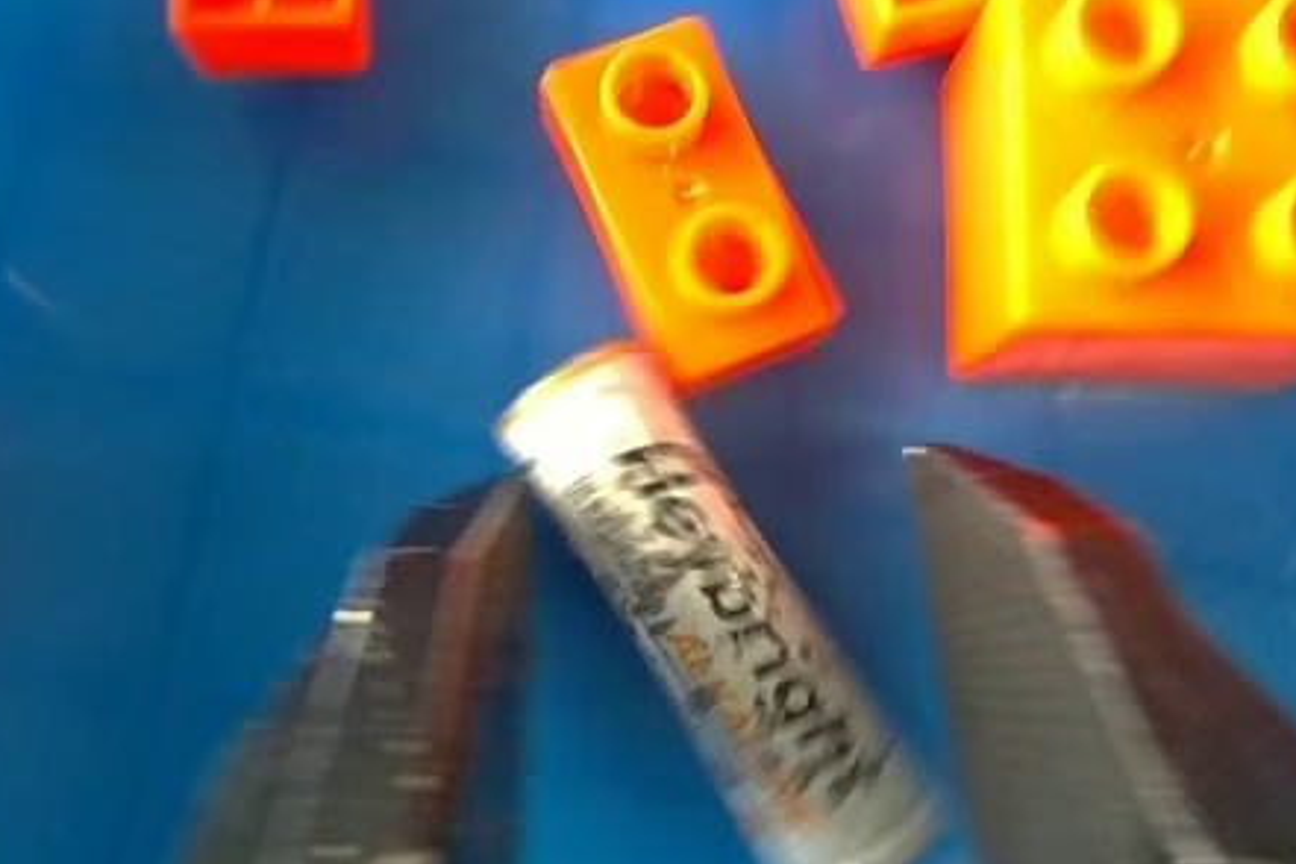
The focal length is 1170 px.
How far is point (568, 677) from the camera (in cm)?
10.4
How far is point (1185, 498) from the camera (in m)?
0.106
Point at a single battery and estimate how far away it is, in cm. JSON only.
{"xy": [712, 621], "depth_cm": 9.2}
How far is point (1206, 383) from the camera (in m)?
0.107
